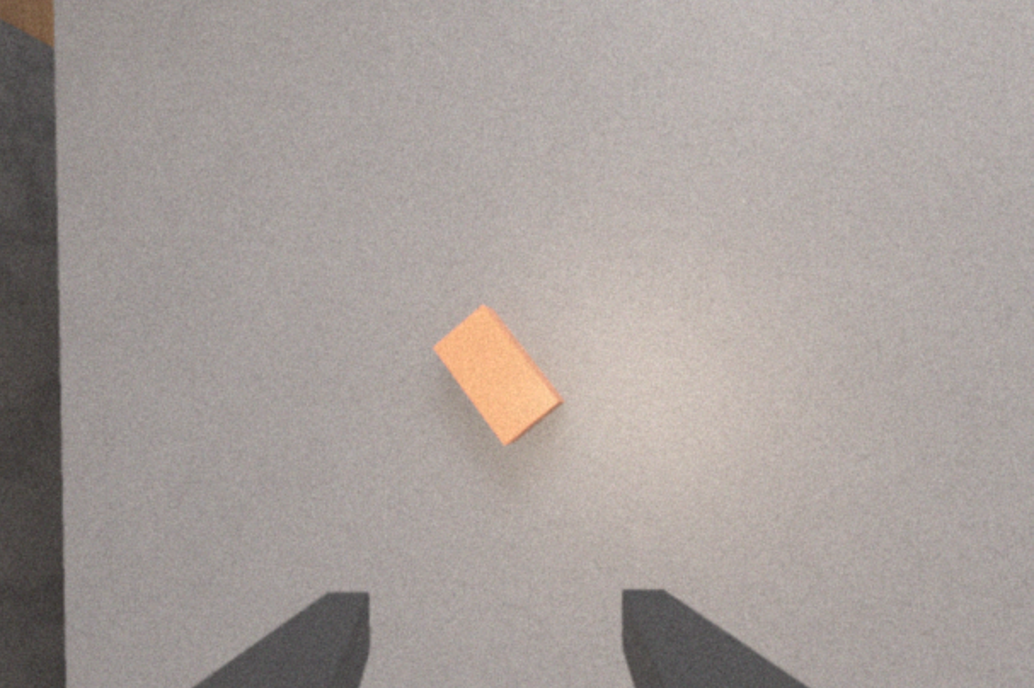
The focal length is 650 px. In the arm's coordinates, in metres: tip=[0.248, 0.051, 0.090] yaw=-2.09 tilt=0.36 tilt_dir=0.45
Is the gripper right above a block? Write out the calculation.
Block: pixel (498, 375)
Going straight down, the gripper lands at: (622, 479)
Gap right in the image ~ -0.045 m
Gap up in the image ~ 0.041 m
Image right, in the arm's axes = (cos(yaw), sin(yaw)) = (cos(-2.09), sin(-2.09)) = (-0.496, -0.868)
Image up, in the arm's axes = (-sin(yaw), cos(yaw)) = (0.868, -0.496)
Move = gap right * image right + gap up * image up = -0.045 * (-0.496, -0.868) + 0.041 * (0.868, -0.496) = (0.058, 0.019) m
Goal = tip + move = (0.248, 0.051) + (0.058, 0.019) = (0.306, 0.070) m
Length of the move = sqrt(0.058**2 + 0.019**2) = 0.061 m
Lined up (within 0.02 m)? 0.061 >= 0.02, so no
